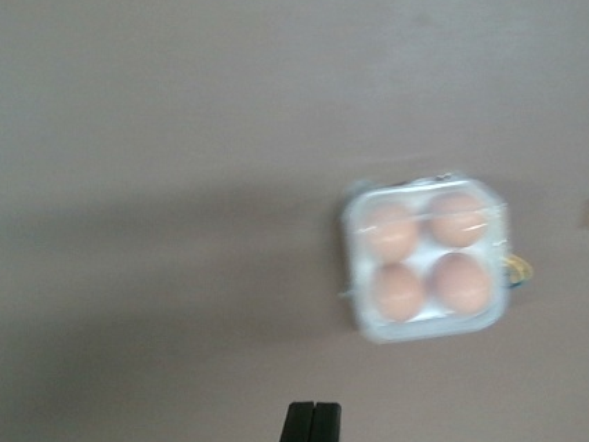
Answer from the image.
Operator: distance camera the brown egg @ <386, 231>
Robot: Around 35.8 cm
Operator: distance camera the box @ <426, 261>
Robot: Around 36.4 cm
Operator: distance camera point <378, 346>
Robot: Around 41.3 cm
Operator: distance camera point <379, 363>
Robot: Around 41.6 cm
Operator: distance camera point <387, 305>
Robot: Around 36.0 cm
Operator: distance camera point <563, 358>
Robot: Around 41.5 cm
